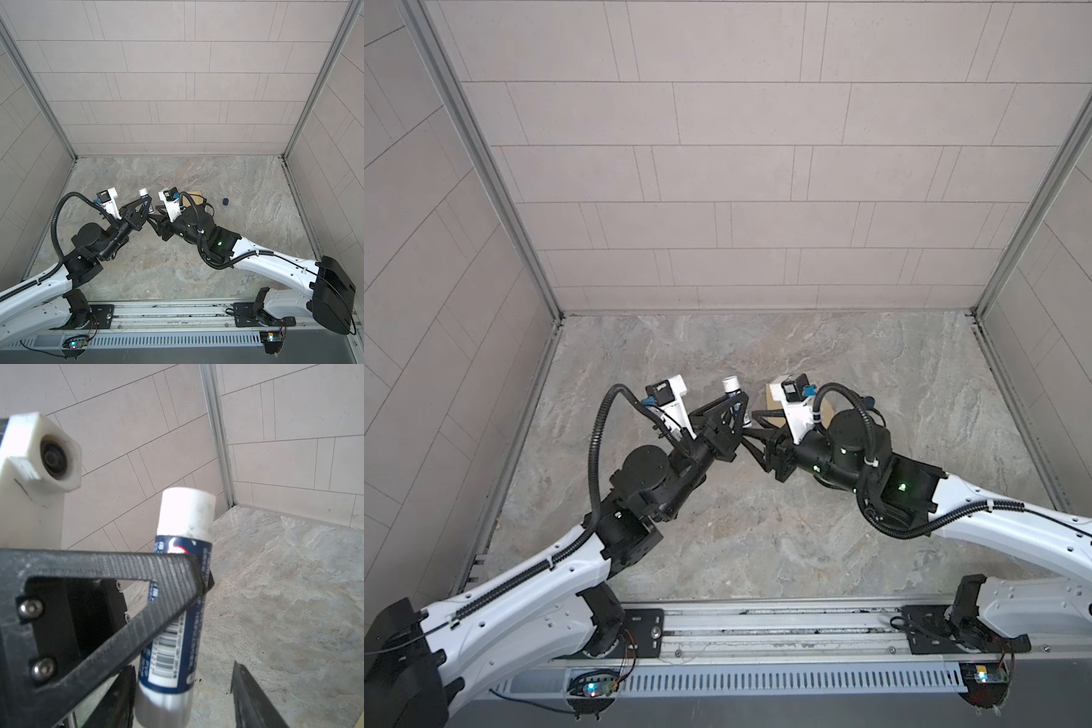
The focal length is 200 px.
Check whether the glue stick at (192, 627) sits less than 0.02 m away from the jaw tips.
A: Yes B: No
B
